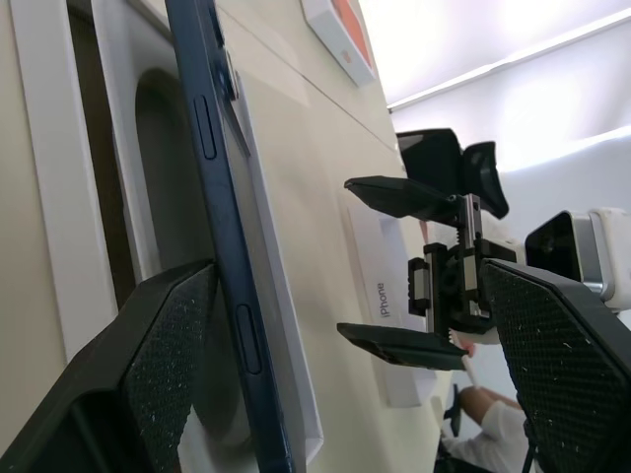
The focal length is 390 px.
**Question:** Give me the depth of point (327, 75). No need to be exact.
**Answer:** 421 millimetres.

**Question:** Give me the depth of point (17, 149). No need to be exact.
**Answer:** 105 millimetres.

**Question:** Give me the depth of point (23, 327). No need to be exact.
**Answer:** 95 millimetres.

**Question:** Give me the depth of point (306, 192). No need to be exact.
**Answer:** 286 millimetres.

